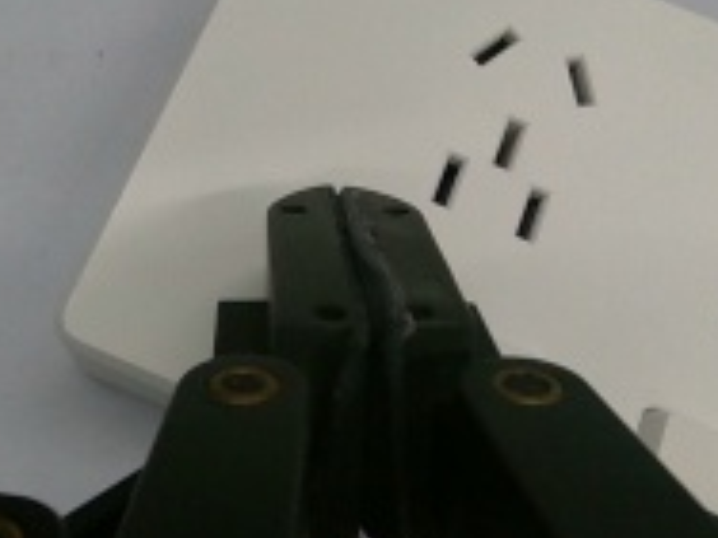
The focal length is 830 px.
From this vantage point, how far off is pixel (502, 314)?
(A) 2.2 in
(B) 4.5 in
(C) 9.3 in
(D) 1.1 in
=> B
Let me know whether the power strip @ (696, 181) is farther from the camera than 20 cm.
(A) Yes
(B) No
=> B
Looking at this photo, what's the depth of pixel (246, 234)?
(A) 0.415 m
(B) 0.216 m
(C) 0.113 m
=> C
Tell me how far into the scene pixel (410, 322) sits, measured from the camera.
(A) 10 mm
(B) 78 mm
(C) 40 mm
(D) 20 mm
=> B
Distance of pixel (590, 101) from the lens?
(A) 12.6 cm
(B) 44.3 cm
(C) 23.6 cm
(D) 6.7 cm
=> A
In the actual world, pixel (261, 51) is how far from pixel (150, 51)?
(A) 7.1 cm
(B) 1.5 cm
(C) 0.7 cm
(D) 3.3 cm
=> D
